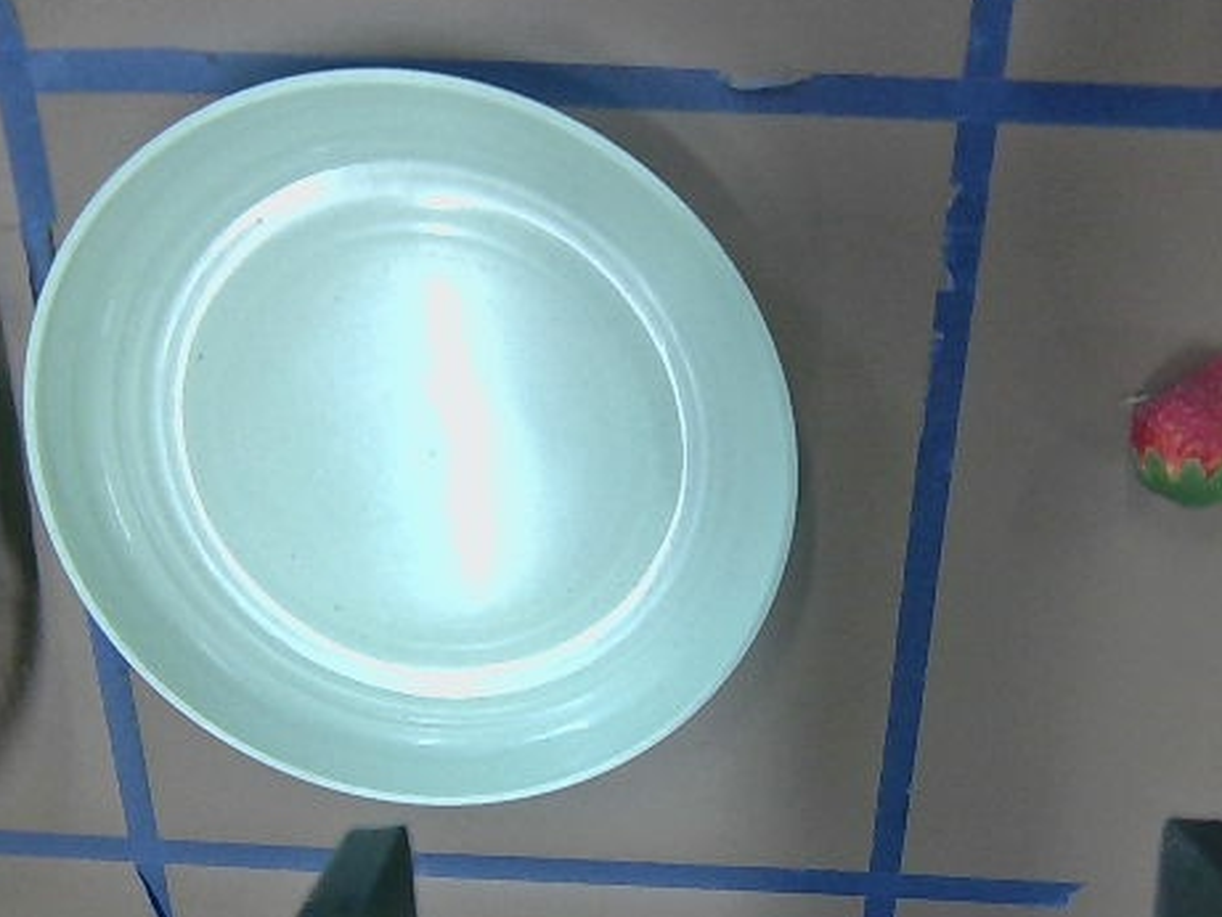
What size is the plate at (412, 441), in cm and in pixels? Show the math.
Real span ≈ 19.4 cm
Edges: (27, 435), (793, 435)
Apparent span = 793 - 27 = 766 px
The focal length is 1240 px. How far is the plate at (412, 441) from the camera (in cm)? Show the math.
Distance from the camera = focal length × real span / apparent span = 1240 × 19.4 / 766 = 31.4 cm
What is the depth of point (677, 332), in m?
0.313
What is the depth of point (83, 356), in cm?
31.3
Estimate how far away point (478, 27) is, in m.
0.296
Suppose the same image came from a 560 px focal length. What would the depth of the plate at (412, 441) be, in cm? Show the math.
Distance from the camera = focal length × real span / apparent span = 560 × 19.4 / 766 = 14.2 cm
